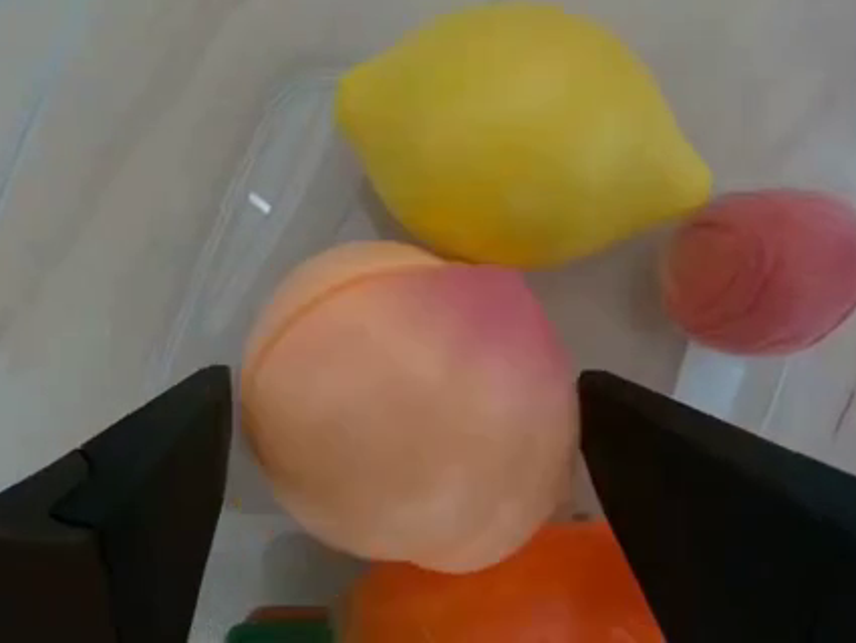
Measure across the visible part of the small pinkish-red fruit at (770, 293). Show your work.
Physical span: about 2.9 cm
Endpoints: (770, 190), (770, 355)
Span in pixels = 355 - 190 = 165 px
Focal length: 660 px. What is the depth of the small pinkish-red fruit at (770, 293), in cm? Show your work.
Distance from the camera = focal length * physical span / span in pixels = 660 * 2.9 / 165 = 11.6 cm
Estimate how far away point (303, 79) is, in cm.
13.9
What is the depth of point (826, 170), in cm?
13.2
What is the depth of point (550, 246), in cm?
10.2
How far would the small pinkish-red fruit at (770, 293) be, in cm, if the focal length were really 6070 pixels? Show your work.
Distance from the camera = focal length * physical span / span in pixels = 6070 * 2.9 / 165 = 106.7 cm
